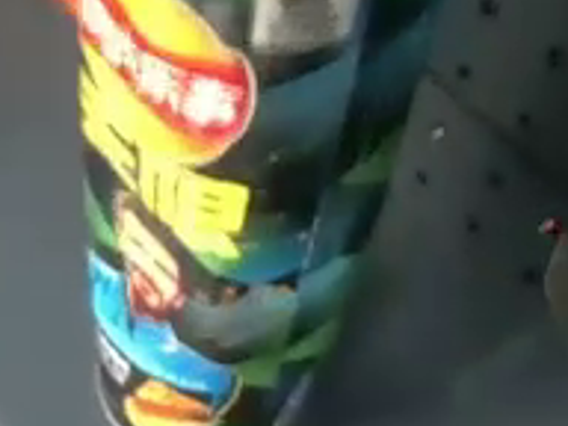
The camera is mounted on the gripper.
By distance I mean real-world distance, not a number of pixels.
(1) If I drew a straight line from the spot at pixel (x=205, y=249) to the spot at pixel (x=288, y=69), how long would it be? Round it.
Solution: Approximately 5 cm.
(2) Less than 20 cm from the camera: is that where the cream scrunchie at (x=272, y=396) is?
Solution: I can't tell, because I don't see any cream scrunchie.
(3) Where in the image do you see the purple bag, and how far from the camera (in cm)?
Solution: I'd need a view that shows the purple bag, and this one doesn't.
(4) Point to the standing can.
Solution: (x=244, y=105)
